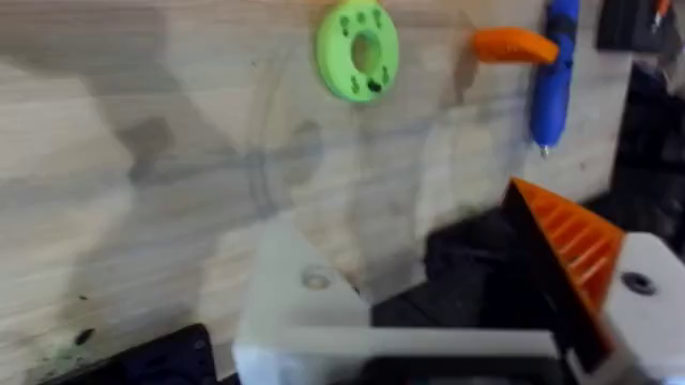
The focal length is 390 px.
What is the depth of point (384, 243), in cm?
46.1
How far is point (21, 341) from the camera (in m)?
0.264
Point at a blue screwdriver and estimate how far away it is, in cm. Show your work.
Position in the image: (552, 76)
Edge pixels: (536, 75), (570, 79)
Size in pixels = sqrt((570 - 536)^2 + (79 - 75)^2) = 34 px
Real size: about 5.1 cm
Depth = focal length * real size / size in pixels = 390 * 5.1 / 34 = 58.5 cm
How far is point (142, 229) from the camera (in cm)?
29.8
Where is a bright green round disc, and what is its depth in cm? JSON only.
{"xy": [358, 46], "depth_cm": 37.0}
